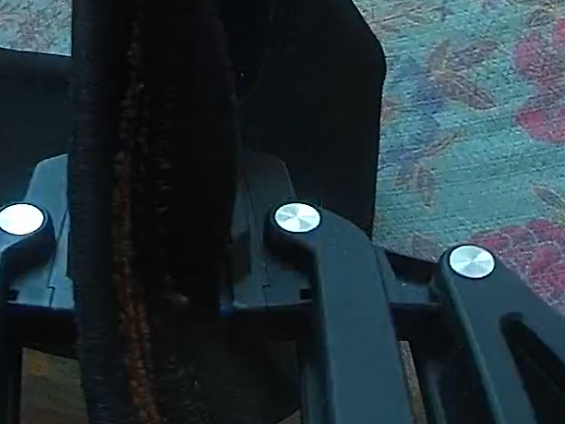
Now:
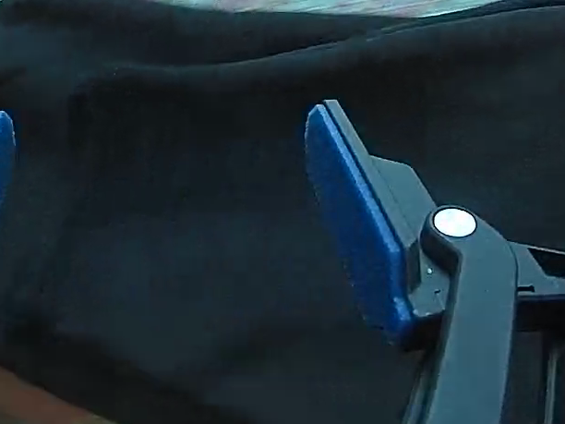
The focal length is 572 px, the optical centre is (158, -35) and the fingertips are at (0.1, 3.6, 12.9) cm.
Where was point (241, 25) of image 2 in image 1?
[19, 63]
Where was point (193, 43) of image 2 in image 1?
[3, 75]
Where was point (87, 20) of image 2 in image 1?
out of view
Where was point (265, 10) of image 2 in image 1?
[39, 51]
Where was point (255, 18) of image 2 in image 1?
[34, 57]
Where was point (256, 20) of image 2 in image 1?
[34, 59]
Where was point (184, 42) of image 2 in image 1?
out of view
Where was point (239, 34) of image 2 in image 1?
[27, 69]
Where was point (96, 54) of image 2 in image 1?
out of view
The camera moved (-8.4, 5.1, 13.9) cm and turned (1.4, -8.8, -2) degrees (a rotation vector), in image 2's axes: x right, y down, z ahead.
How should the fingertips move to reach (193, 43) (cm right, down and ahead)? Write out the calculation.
Match in image 1: (3, 75)
Lens distortion: too large to triangulate
Estimated depth ~ 29.6 cm
Right of the camera = (x - centre x) * depth / focal length = (193 - 158) * 29.6 / 572 = 1.8 cm
Down from the camera = (y - centre y) * depth / focal length = (43 - (-35)) * 29.6 / 572 = 4.0 cm
Offset = (right, down, depth) - fingertips = (1.8, 4.0, 29.6) - (0.1, 3.6, 12.9) = (1.7, 0.4, 16.7) cm
If I closed now, would that point be between the fingertips? no
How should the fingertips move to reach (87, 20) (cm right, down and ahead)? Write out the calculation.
Match in image 1: out of view, so can't triangulate
Estimated depth ~ 35.6 cm
Right of the camera = (x - centre x) * depth / focal length = (87 - 158) * 35.6 / 572 = -4.4 cm
Down from the camera = (y - centre y) * depth / focal length = (20 - (-35)) * 35.6 / 572 = 3.4 cm
Offset = (right, down, depth) - fingertips = (-4.4, 3.4, 35.6) - (0.1, 3.6, 12.9) = (-4.5, -0.2, 22.7) cm
If I closed now, would that point be between the fingertips? no
